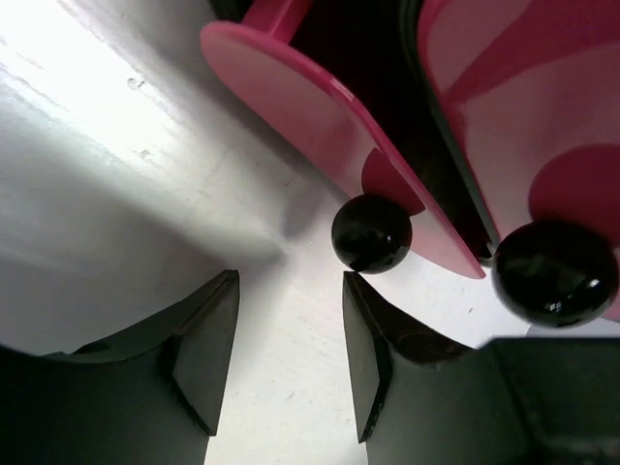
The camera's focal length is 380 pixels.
How wide do my fingers need to spread to hold the black knob located at x=371, y=228? -> 28 mm.
